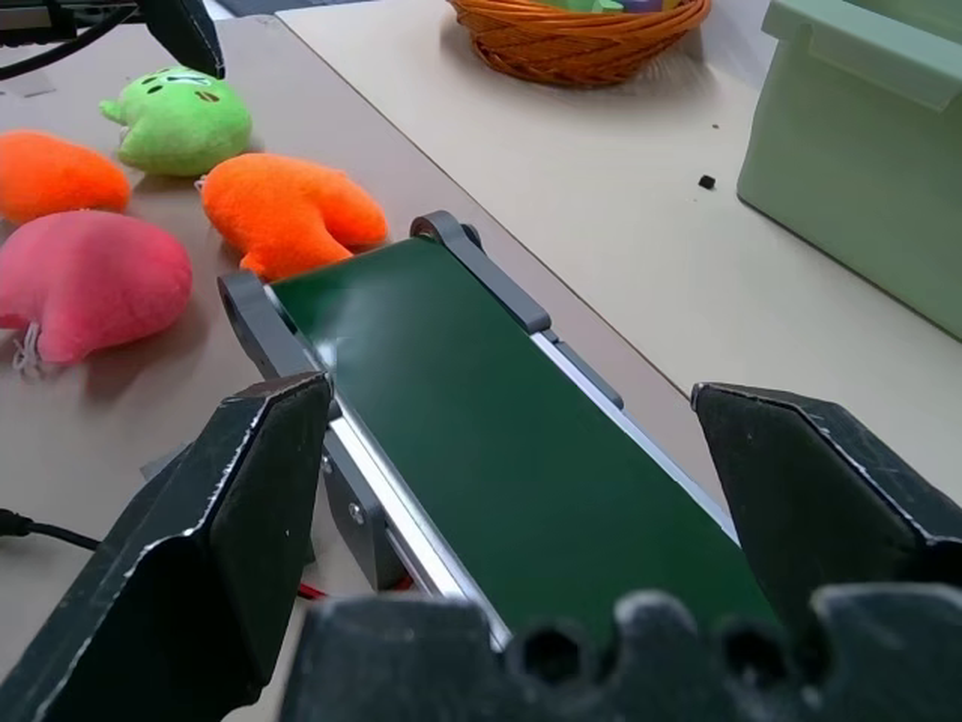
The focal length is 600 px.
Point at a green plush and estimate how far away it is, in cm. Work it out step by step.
Pixel: (185, 122)
Edge pixels: (118, 147), (240, 98)
Apparent size = √((240 − 118)² + (147 − 98)²) = 131 px
Actual size ≈ 8.8 cm
Distance from the camera = focal length × actual size ÷ apparent size = 600 × 8.8 ÷ 131 = 40.3 cm
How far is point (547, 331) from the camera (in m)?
0.27
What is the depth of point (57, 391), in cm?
28.8
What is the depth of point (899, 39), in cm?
33.2
